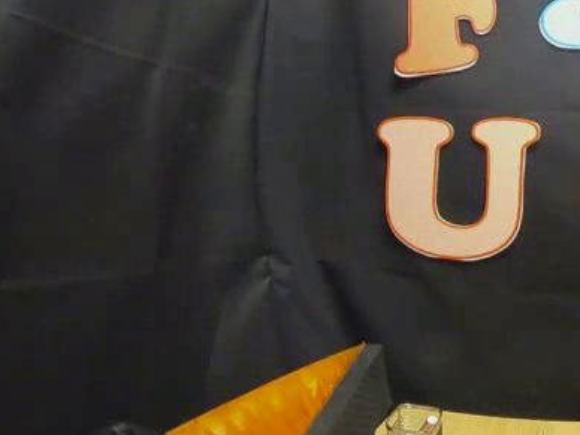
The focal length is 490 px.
depth of the spot at pixel <220, 42> = 0.882 m
distance from camera to the spot at pixel <196, 30> = 0.818 m
the spot at pixel <135, 307> or the spot at pixel <355, 223> nearer camera = the spot at pixel <135, 307>
